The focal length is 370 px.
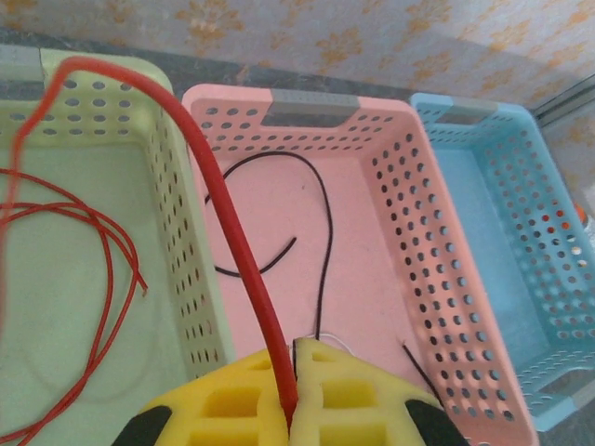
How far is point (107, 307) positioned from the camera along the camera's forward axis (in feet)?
0.758

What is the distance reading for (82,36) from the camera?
299 mm

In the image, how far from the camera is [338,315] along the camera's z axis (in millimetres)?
315

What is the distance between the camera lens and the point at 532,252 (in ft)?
1.452

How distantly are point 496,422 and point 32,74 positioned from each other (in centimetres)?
39.0

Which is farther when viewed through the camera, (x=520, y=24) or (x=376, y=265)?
(x=520, y=24)

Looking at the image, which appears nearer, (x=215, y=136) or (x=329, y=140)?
(x=215, y=136)

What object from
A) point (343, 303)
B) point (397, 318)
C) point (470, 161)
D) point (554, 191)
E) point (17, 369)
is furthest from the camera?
point (470, 161)

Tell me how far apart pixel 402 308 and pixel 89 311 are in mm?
263

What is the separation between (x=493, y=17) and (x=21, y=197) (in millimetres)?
480

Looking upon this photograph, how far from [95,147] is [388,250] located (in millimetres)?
270

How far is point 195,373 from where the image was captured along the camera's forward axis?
0.230 m

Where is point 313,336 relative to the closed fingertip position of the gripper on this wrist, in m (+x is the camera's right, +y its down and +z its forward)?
(0.016, 0.057, 0.203)

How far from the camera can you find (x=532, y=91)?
1.957ft

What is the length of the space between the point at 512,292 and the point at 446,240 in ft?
0.649

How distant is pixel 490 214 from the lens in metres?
0.468

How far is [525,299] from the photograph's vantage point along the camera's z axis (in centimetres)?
44.3

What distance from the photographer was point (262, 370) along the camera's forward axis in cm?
7.4

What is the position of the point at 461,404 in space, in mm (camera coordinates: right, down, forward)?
(143, 154, 308)

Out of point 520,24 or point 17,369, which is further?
point 520,24

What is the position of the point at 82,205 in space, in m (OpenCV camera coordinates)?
(-0.141, -0.012, 0.243)

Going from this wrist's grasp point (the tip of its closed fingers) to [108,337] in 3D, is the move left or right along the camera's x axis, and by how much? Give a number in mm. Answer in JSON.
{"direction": "left", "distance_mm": 118}

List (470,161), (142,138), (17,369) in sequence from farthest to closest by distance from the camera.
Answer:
(470,161) → (142,138) → (17,369)

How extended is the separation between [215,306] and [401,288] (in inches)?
8.62

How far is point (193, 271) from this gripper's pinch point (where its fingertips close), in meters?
0.131

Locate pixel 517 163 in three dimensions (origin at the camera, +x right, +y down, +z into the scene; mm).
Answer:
(278, -74, 449)

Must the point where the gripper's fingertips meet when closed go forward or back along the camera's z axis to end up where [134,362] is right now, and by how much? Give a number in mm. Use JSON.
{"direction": "forward", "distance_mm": 140}
